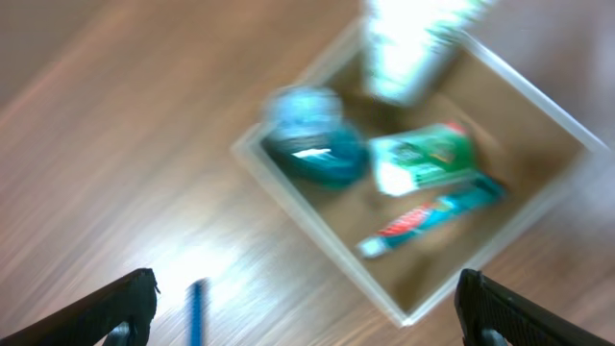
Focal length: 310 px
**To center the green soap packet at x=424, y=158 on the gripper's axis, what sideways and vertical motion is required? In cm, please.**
11 cm to the right; 5 cm down

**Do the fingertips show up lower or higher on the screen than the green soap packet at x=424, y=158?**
Lower

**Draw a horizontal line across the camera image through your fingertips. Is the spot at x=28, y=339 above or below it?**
Below

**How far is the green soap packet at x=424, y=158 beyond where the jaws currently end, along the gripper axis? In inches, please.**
Approximately 8 in

